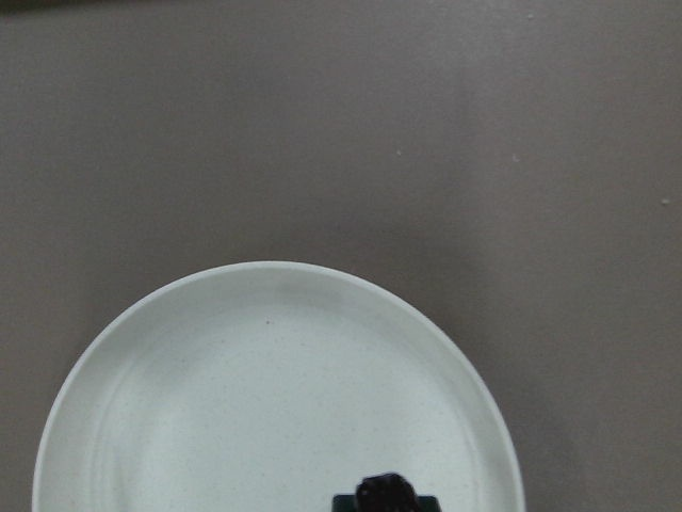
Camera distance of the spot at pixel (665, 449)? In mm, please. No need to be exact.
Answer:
Its depth is about 211 millimetres.
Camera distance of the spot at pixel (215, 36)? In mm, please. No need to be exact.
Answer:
Its depth is about 244 millimetres.
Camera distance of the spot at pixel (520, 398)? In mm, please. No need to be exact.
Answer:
Its depth is about 218 millimetres.
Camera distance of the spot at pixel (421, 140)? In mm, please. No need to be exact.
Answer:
Its depth is about 230 millimetres.
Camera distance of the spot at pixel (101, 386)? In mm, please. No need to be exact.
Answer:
Its depth is about 212 millimetres.
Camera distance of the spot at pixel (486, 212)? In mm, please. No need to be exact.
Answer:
Its depth is about 225 millimetres.
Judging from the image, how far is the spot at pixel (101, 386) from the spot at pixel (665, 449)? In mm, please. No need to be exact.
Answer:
Looks like 245 millimetres.
